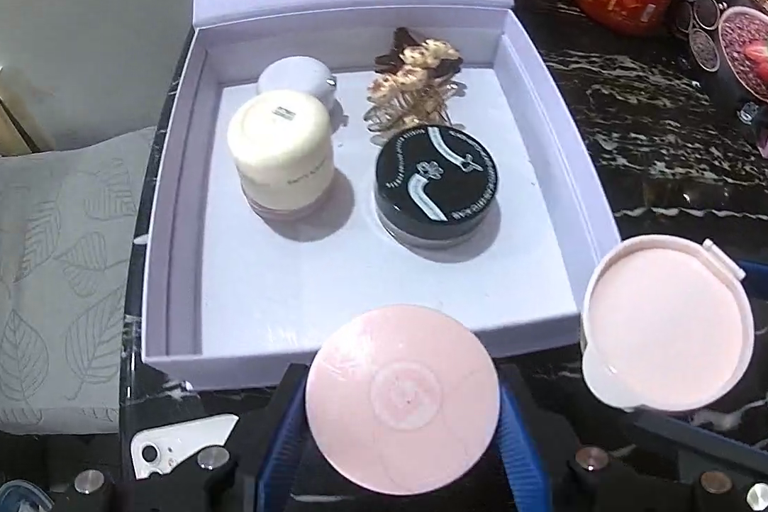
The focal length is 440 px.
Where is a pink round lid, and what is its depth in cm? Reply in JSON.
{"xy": [402, 398], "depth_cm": 10.5}
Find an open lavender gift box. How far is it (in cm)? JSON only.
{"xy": [567, 143], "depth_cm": 23.1}
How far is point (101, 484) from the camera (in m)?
0.061
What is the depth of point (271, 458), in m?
0.079
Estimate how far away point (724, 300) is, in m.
0.114
